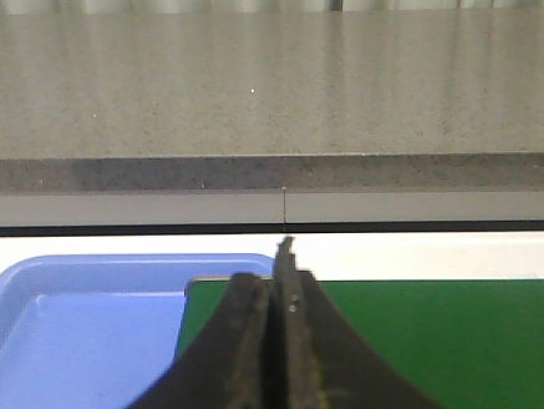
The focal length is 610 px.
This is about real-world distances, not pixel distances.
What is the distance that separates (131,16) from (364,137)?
24.95 inches

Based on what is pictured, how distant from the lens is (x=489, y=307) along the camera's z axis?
443mm

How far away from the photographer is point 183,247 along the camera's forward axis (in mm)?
633

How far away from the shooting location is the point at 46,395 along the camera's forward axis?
0.467m

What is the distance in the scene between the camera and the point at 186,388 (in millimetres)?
74

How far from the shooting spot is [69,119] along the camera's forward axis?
689mm

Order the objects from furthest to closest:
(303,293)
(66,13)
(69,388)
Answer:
(66,13)
(69,388)
(303,293)

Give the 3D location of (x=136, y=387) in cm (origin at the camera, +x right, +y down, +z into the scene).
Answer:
(-10.3, 13.7, 47.3)

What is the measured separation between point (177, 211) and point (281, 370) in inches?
21.61

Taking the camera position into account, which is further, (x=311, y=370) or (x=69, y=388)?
(x=69, y=388)

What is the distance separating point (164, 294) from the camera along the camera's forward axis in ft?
1.853

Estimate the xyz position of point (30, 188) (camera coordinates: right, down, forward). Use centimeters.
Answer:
(-24.4, -1.6, 62.2)

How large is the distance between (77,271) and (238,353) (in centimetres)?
50.8

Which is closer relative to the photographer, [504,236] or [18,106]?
[504,236]

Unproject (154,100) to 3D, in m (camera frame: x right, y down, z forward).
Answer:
(-0.142, -0.126, 0.736)

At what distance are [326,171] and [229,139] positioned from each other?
10.8 cm

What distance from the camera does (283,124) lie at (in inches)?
26.36

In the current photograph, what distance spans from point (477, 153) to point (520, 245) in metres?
0.108

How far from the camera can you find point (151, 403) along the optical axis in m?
0.070

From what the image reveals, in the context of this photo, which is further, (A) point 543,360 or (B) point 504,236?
(B) point 504,236

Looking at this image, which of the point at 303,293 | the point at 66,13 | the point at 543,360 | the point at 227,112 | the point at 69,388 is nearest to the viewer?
the point at 303,293

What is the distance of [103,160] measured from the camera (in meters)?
0.604

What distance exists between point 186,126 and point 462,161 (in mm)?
292
